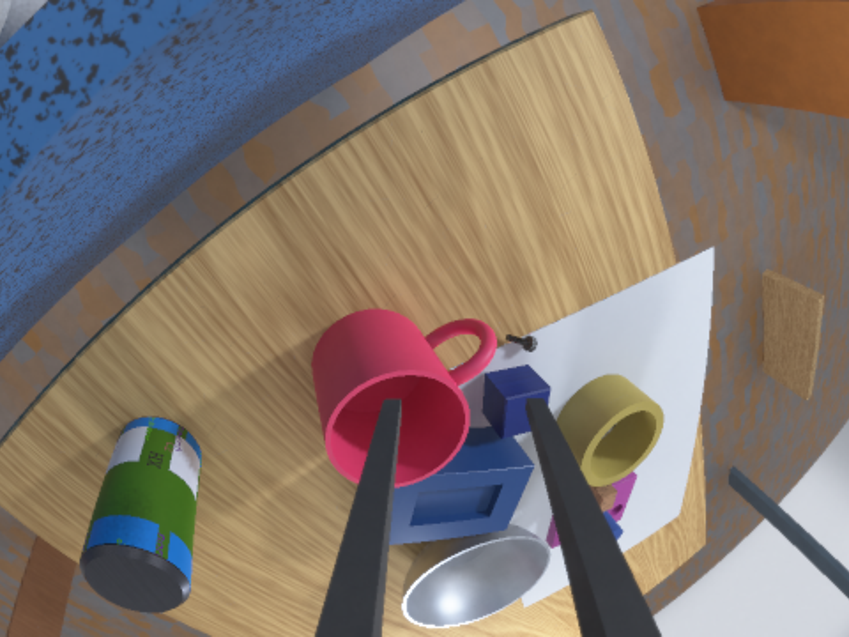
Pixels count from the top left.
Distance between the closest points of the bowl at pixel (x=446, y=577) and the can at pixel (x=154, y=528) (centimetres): 19.6
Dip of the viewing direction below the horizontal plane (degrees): 60
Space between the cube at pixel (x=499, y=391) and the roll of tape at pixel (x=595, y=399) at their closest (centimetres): 4.7
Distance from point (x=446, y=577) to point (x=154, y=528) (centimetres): 33.9
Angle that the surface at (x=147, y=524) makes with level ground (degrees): 90
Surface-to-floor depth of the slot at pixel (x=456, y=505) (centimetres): 0.8
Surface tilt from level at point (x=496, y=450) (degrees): 90
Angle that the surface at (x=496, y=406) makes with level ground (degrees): 89
